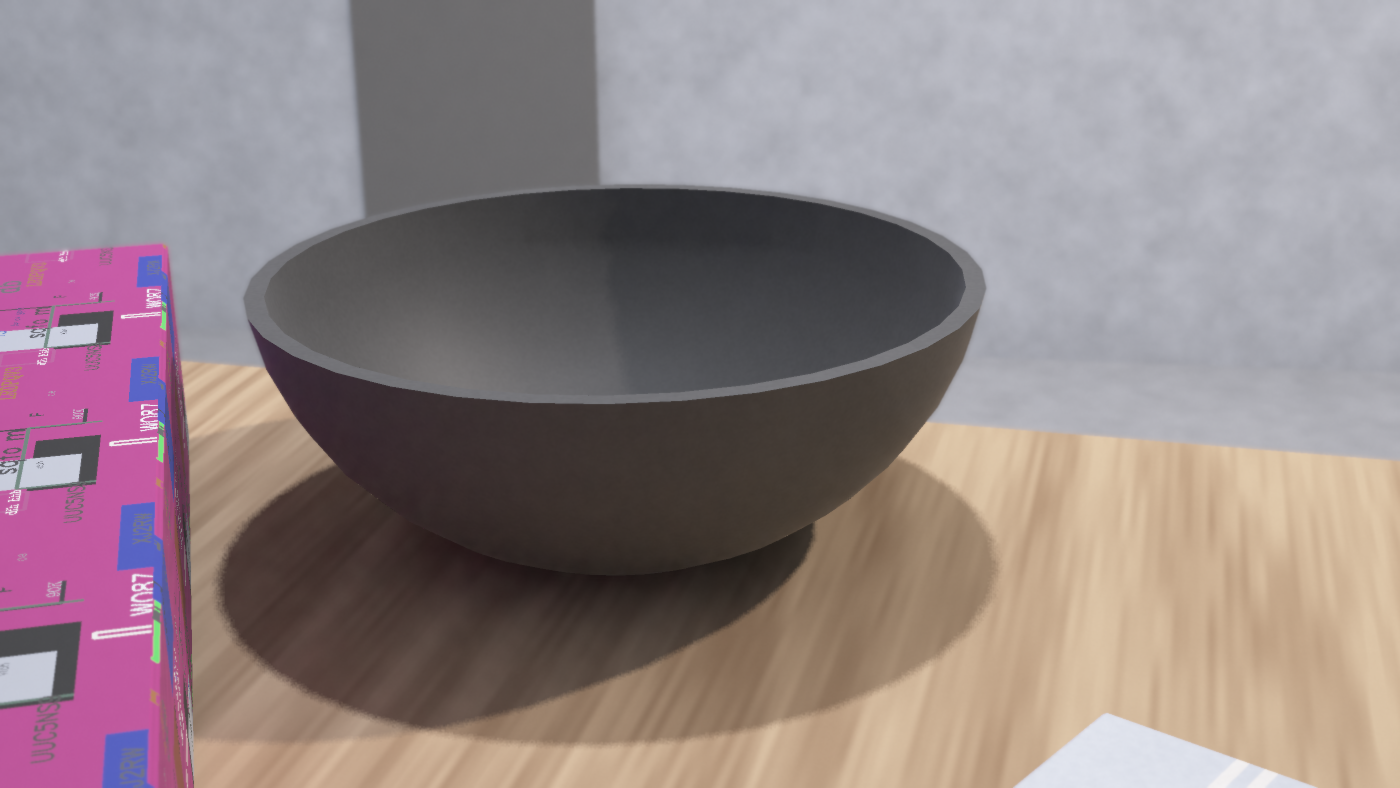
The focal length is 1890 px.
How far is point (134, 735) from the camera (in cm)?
16.6
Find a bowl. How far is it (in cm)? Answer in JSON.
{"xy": [616, 330], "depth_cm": 33.1}
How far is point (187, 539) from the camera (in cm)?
27.4
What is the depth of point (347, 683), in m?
0.246
